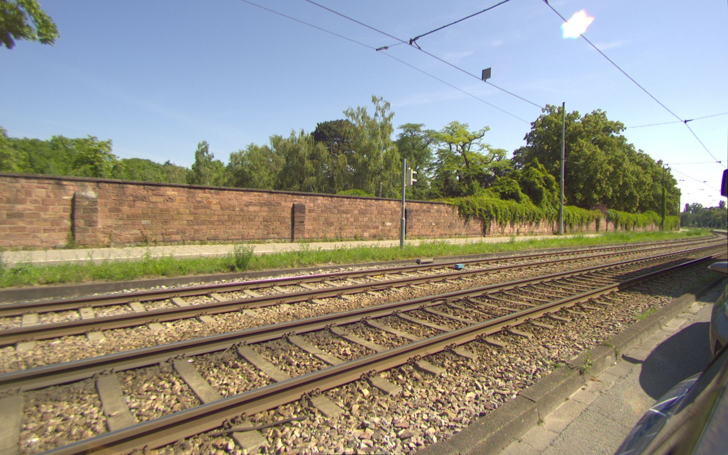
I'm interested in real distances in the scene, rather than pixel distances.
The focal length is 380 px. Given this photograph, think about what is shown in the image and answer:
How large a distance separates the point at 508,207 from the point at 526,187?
6.42 m

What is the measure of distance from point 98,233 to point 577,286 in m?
13.4

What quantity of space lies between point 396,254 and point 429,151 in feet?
227

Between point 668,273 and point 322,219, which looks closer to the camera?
point 668,273

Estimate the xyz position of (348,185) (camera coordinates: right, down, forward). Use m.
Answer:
(-1.33, -4.42, 45.38)

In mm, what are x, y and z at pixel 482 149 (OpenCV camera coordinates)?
(15088, -8663, 45914)

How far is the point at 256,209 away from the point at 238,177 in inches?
2194

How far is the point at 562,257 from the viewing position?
52.5 feet

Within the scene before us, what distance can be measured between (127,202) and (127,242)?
3.98 feet

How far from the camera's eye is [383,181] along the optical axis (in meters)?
40.6

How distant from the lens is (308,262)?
31.5 feet

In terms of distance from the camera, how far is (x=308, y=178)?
47253 mm

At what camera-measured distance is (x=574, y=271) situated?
10593mm

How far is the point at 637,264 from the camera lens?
13.6 meters

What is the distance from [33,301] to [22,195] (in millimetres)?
6285

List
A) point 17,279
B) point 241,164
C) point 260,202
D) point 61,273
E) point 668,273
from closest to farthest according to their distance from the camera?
point 17,279
point 61,273
point 668,273
point 260,202
point 241,164

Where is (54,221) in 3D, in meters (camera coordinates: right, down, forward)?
(-8.79, -0.04, 10.86)

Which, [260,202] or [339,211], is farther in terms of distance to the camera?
[339,211]

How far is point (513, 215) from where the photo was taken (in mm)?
27685

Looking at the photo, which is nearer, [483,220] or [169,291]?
[169,291]

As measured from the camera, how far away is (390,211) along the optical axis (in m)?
19.6

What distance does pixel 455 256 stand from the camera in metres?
13.4

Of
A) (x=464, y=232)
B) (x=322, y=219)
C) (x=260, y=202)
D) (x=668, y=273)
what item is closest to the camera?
(x=668, y=273)
